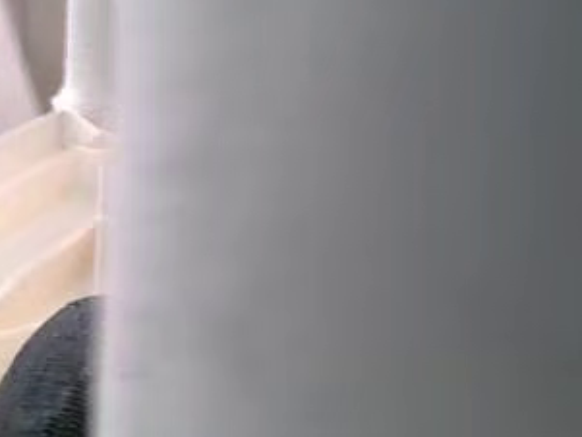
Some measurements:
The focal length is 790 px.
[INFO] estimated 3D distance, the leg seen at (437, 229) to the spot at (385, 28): 0.02 m
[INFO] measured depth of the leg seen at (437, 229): 0.07 m
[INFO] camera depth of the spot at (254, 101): 0.07 m
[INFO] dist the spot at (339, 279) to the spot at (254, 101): 0.02 m
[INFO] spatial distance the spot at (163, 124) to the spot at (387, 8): 0.02 m
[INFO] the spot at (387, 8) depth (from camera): 0.07 m
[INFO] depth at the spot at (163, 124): 0.07 m
